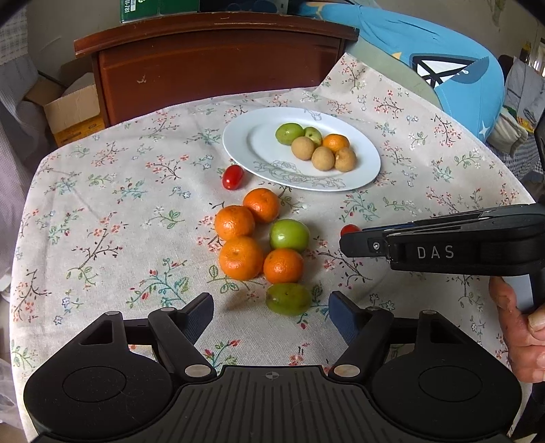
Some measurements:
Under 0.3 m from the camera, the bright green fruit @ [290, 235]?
yes
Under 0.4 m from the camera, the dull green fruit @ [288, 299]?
yes
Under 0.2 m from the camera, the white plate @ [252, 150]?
no
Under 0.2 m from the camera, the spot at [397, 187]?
no
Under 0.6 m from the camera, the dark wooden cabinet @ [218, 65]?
yes
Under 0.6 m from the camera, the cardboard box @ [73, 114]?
yes
